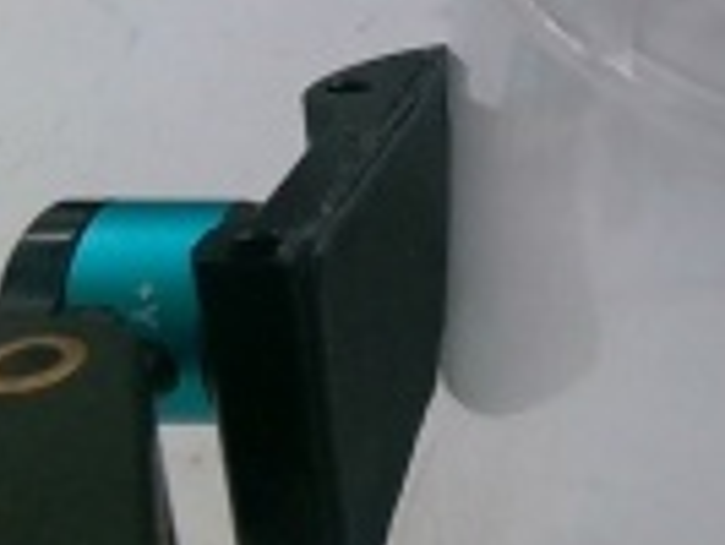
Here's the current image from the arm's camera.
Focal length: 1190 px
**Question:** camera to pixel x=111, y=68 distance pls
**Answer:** 396 millimetres

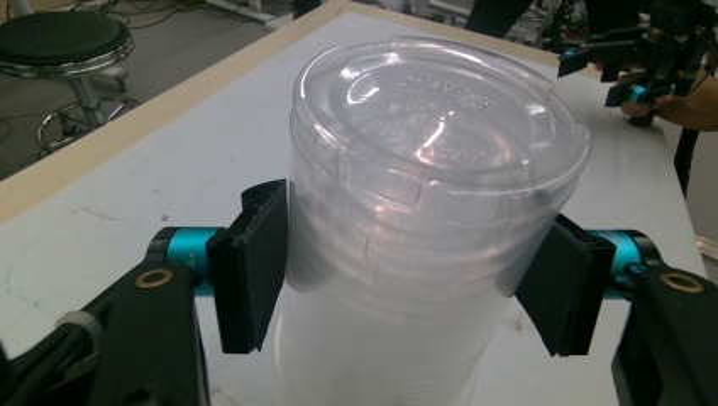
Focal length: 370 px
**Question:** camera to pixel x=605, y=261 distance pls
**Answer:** 73 millimetres

